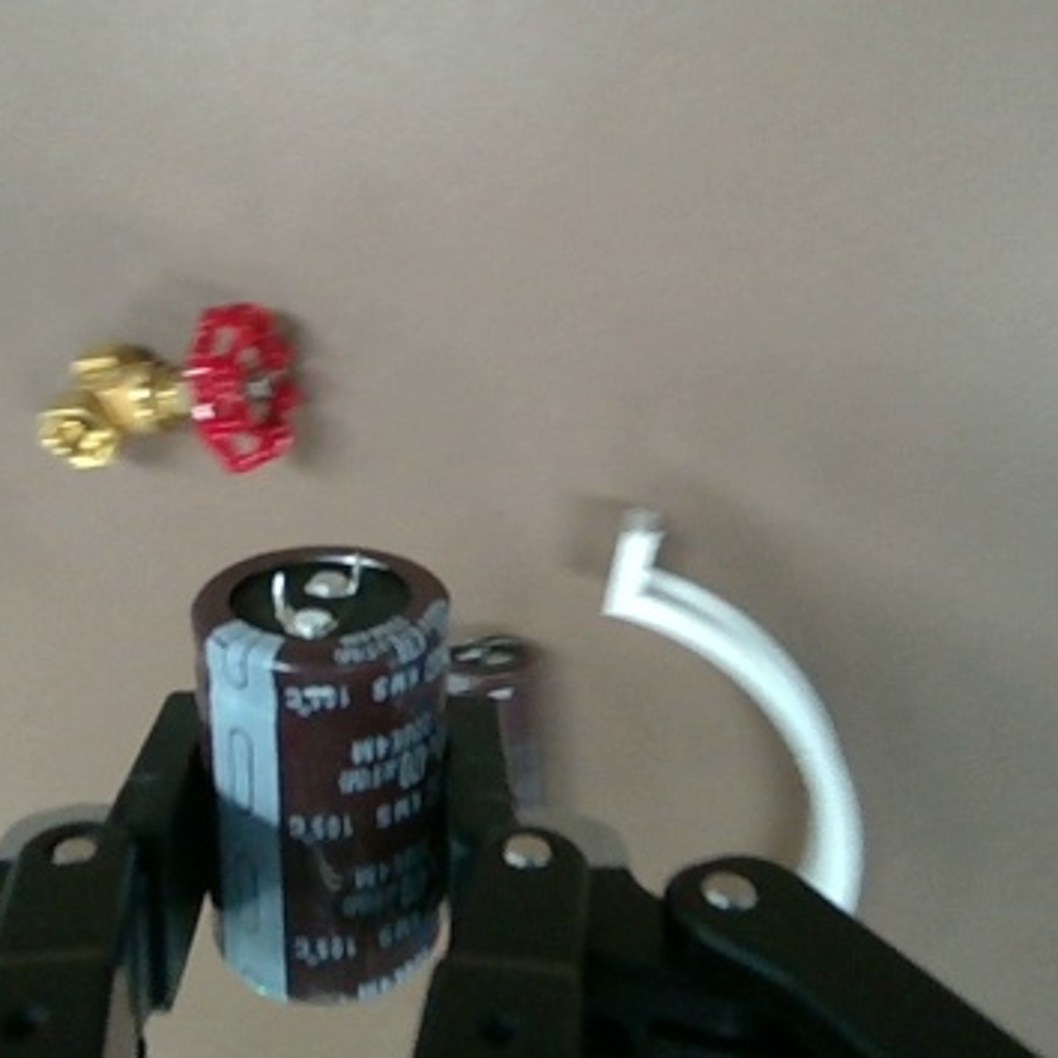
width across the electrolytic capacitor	3 cm
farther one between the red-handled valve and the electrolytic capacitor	The red-handled valve
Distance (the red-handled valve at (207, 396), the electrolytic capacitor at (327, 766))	21 cm
